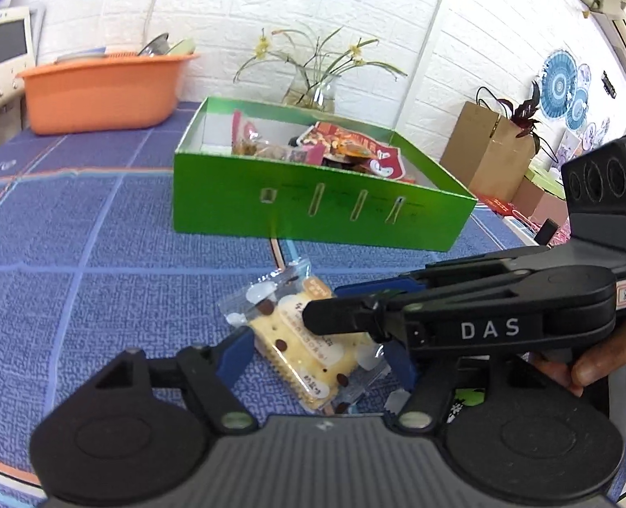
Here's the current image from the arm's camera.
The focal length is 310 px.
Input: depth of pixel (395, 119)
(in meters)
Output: 0.750m from the camera.
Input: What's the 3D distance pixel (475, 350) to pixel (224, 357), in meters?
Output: Roughly 0.091m.
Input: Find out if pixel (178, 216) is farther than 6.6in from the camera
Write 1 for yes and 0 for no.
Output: 1
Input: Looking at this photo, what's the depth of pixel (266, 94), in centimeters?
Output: I'd estimate 62.7cm.
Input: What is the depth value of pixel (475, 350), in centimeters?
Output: Depth: 8.7cm.
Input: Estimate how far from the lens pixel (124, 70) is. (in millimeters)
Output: The depth is 297mm.
